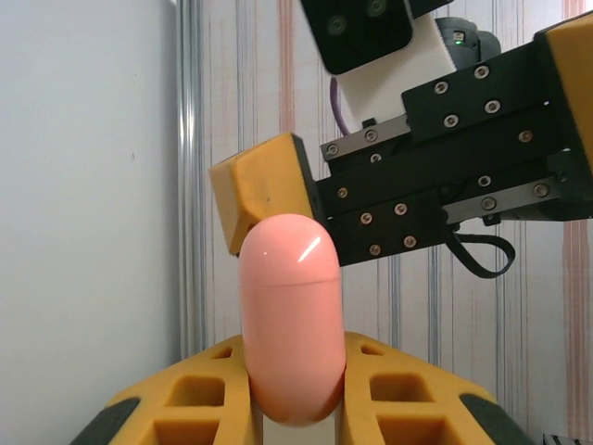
So how long's the case? Use millimetres.

42 mm.

For a two-finger grasp, how wide is the case? Use millimetres.

21 mm.

